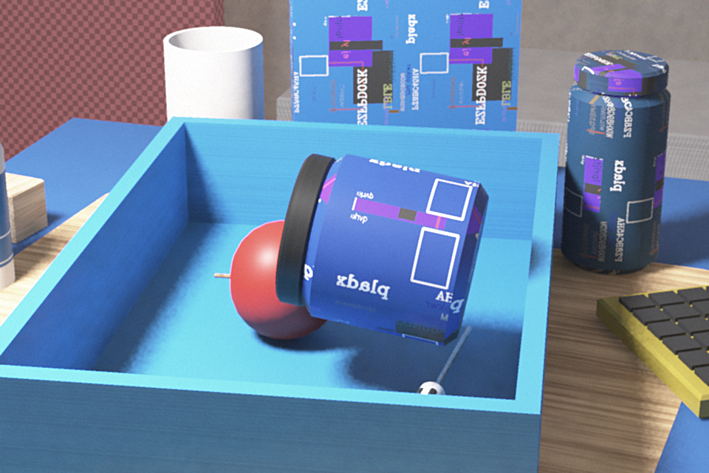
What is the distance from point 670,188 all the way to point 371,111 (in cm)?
22.8

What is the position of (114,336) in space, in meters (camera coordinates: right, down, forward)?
(-0.139, 0.058, 0.897)

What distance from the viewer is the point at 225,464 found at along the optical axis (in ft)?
2.285

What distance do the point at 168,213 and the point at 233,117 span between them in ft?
0.375

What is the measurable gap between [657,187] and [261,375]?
289 millimetres

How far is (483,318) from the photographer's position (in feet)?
3.018

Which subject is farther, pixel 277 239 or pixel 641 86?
pixel 641 86

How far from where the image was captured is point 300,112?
3.591 feet

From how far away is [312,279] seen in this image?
78.3 centimetres

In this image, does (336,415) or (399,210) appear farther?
(399,210)

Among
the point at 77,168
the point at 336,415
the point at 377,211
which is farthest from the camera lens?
the point at 77,168

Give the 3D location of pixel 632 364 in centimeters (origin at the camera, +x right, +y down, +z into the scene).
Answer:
(15.6, 7.2, 87.0)

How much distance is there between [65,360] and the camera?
0.811 metres

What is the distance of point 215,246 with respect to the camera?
3.352ft

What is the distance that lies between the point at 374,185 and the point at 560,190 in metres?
0.370

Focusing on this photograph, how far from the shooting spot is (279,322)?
0.863 meters

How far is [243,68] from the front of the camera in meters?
1.083

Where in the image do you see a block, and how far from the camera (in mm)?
(26, 206), 1035 mm
